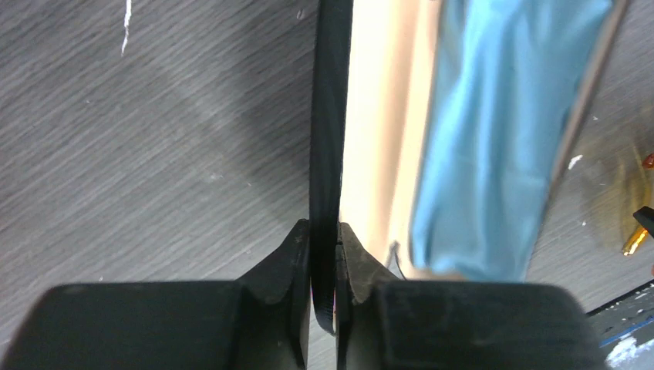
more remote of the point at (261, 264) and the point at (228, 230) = the point at (228, 230)
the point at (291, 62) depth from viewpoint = 5.4 in
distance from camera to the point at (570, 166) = 8.0 in
